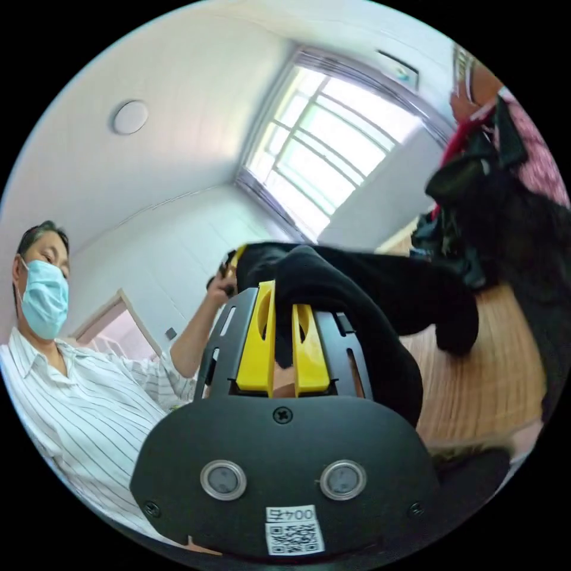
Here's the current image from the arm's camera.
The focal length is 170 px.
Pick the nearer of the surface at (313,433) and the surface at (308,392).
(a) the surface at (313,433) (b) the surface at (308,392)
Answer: (a)
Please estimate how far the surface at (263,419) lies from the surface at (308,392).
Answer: 2.3 centimeters
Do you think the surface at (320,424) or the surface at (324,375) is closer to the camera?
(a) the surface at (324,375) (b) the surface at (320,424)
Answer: (b)
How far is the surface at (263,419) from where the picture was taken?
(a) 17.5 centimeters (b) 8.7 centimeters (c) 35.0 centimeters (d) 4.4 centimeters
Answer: (d)
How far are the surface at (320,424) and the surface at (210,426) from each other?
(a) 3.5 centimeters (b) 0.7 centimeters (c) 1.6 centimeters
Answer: (a)
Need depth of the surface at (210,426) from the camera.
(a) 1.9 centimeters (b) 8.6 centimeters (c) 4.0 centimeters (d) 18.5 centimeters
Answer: (c)
